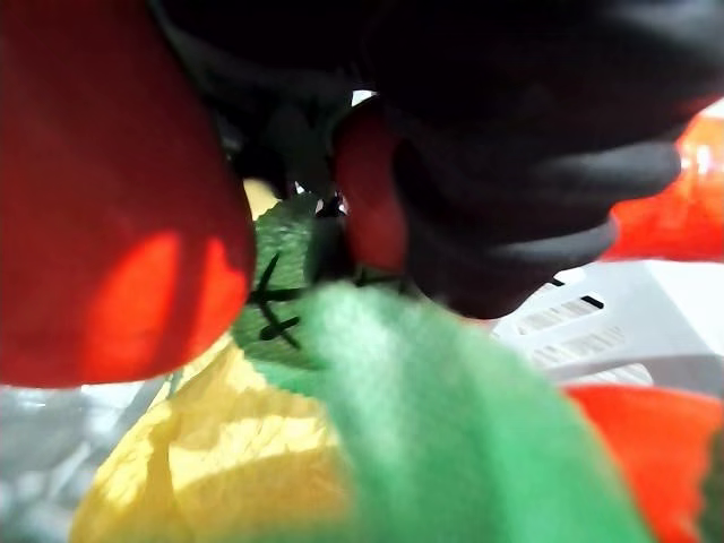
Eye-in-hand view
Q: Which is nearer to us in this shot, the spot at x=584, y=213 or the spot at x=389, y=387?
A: I'd say the spot at x=584, y=213.
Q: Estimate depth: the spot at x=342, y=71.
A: The spot at x=342, y=71 sits about 2.5in away.
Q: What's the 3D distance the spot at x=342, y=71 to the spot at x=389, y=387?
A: Straight line: 2.8in.
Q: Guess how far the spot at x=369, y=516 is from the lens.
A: The camera is 3.4in from the spot at x=369, y=516.
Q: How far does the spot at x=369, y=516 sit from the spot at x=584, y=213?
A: Close to 3.3in.
